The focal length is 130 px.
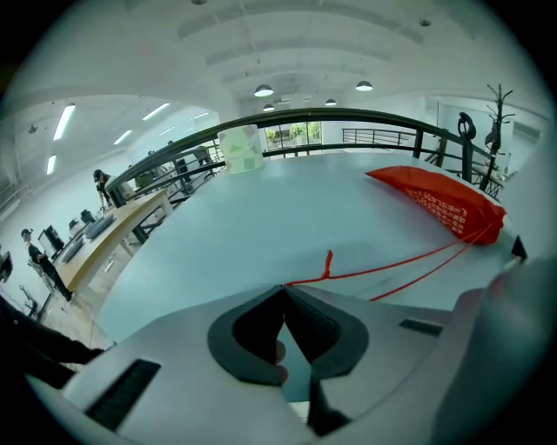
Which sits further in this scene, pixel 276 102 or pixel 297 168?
pixel 276 102

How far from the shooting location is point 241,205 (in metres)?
0.274

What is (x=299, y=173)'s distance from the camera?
401 mm

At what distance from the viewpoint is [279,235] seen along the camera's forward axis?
181 mm

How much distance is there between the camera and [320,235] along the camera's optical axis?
0.171 meters

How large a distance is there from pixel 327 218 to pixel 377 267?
3.97 inches

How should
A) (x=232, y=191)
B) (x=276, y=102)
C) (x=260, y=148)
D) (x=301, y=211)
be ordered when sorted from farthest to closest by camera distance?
1. (x=276, y=102)
2. (x=260, y=148)
3. (x=232, y=191)
4. (x=301, y=211)

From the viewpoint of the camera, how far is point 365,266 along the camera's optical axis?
0.399 feet

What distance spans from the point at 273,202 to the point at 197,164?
4.252 m

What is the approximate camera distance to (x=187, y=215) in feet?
0.917

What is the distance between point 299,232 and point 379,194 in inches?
8.09

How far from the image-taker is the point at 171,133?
11.443 feet

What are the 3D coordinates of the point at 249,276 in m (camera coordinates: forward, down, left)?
(0.134, 0.061, 0.033)

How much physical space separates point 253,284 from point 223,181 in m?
0.446

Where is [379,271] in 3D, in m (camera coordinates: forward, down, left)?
(0.113, 0.054, -0.104)

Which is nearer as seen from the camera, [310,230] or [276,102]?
[310,230]

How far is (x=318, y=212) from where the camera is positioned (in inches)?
8.44

